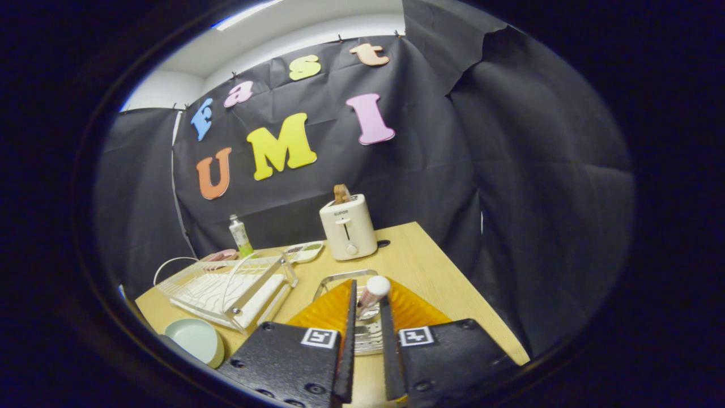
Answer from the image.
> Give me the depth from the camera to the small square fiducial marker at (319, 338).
5.5 cm
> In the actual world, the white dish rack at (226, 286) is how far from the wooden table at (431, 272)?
49.4 cm
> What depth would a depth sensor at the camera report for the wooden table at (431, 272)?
31.7 cm
